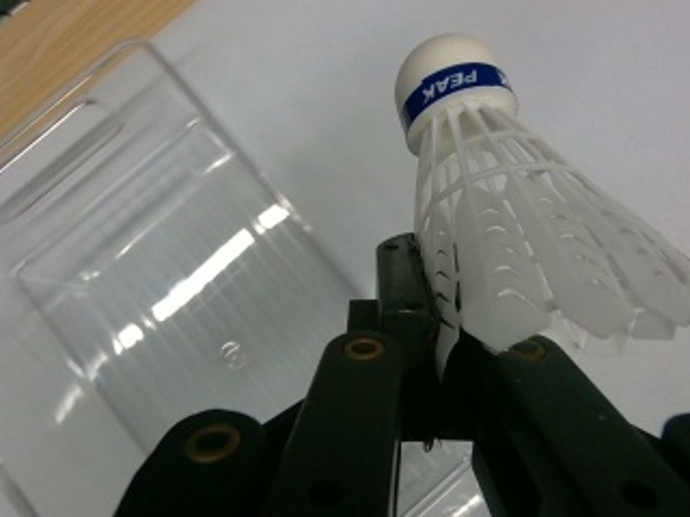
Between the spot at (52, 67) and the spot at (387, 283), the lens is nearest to the spot at (387, 283).
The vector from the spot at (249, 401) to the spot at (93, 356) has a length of 9 cm.
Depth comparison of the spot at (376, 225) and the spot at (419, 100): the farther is the spot at (376, 225).
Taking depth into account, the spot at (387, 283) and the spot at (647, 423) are 23 cm apart.
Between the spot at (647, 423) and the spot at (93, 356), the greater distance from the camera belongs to the spot at (93, 356).
